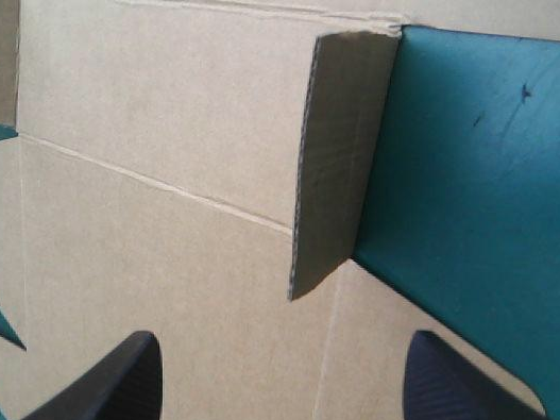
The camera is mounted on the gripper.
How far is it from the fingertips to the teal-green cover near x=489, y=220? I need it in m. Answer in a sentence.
The teal-green cover near x=489, y=220 sits 0.124 meters from the gripper's fingertips.
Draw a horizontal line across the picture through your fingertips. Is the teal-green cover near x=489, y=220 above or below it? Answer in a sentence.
In the picture, the teal-green cover near x=489, y=220 is above the fingertips.
